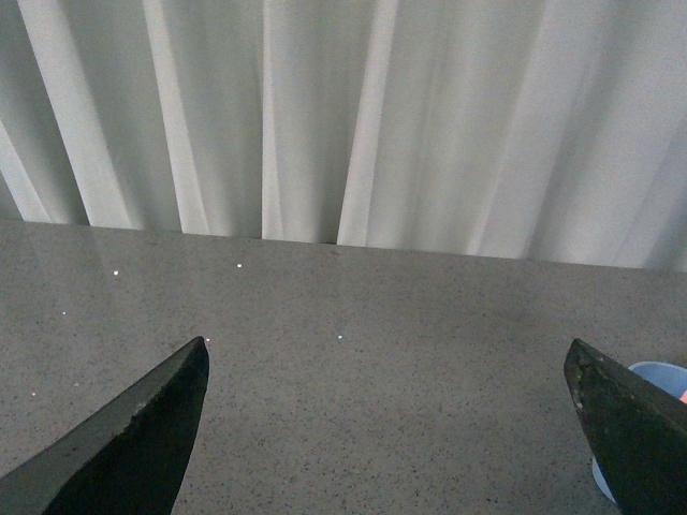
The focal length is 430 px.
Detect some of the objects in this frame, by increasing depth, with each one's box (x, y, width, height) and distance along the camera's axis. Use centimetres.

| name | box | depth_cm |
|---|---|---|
| light blue cup | [591, 362, 96, 140] | 32.8 |
| white curtain | [0, 0, 687, 270] | 54.8 |

